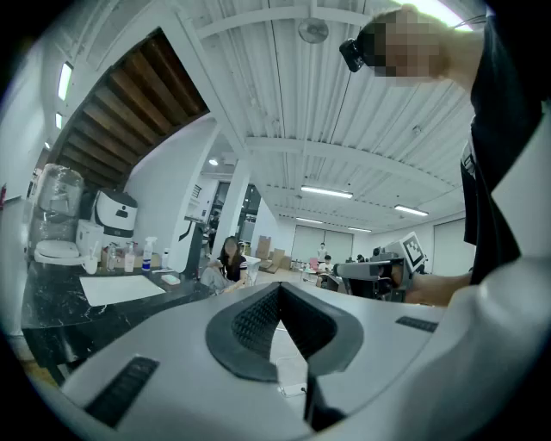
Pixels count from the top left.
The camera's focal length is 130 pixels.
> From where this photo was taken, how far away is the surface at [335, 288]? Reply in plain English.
The scene depth at the surface at [335, 288] is 269 centimetres.
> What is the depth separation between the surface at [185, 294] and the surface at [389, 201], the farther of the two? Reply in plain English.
In this image, the surface at [389, 201] is behind the surface at [185, 294] by roughly 247 centimetres.
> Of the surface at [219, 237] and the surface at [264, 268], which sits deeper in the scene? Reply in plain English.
Of the pair the surface at [219, 237] and the surface at [264, 268], the one farther out is the surface at [264, 268].
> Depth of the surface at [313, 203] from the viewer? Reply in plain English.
Relative to the camera, the surface at [313, 203] sits at a depth of 433 centimetres.
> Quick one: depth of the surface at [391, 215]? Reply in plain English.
Looking through the camera, the surface at [391, 215] is about 369 centimetres away.
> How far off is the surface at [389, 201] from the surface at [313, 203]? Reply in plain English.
The direct distance between the surface at [313, 203] and the surface at [389, 201] works out to 238 centimetres.
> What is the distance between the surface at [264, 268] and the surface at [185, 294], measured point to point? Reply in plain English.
The surface at [185, 294] lies at a distance from the surface at [264, 268] of about 449 centimetres.
